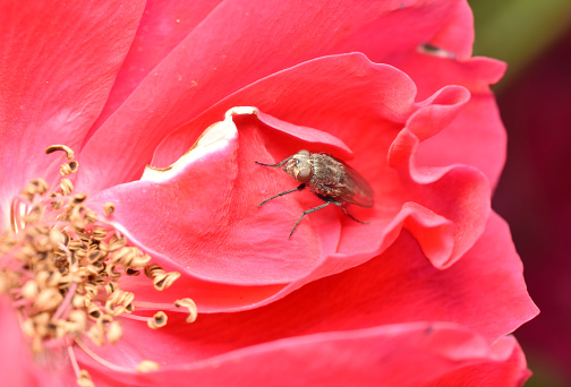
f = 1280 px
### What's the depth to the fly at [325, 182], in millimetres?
108

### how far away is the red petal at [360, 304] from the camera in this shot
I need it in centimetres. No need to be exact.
10

